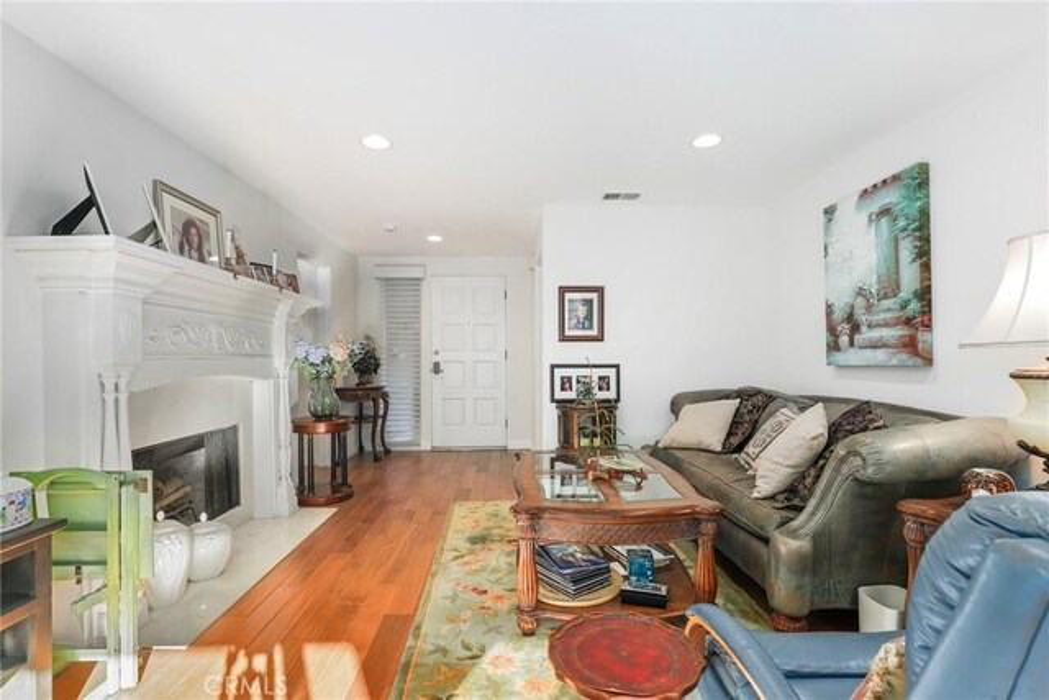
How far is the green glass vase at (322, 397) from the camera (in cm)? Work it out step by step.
Endpoints: (323, 375), (323, 419)
Actual size ≈ 33.5 cm
Size in pixels = 419 - 375 = 44 px
Focal length ≈ 480 px
Distance = focal length × actual size / size in pixels = 480 × 33.5 / 44 = 365.5 cm
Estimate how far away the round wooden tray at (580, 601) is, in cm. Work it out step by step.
Endpoints: (538, 598), (622, 582)
Actual size ≈ 33.5 cm
Size in pixels = √((622 - 538)² + (598 - 582)²) = 86 px
Distance = focal length × actual size / size in pixels = 480 × 33.5 / 86 = 187.0 cm
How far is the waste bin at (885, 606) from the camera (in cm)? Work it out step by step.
Endpoints: (857, 608), (905, 608)
Actual size ≈ 17.3 cm
Size in pixels = 905 - 857 = 48 px
Distance = focal length × actual size / size in pixels = 480 × 17.3 / 48 = 173.0 cm
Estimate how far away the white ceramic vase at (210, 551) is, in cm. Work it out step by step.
Endpoints: (203, 512), (202, 581)
Actual size ≈ 34.8 cm
Size in pixels = √((203 - 202)² + (581 - 512)²) = 69 px
Distance = focal length × actual size / size in pixels = 480 × 34.8 / 69 = 242.1 cm
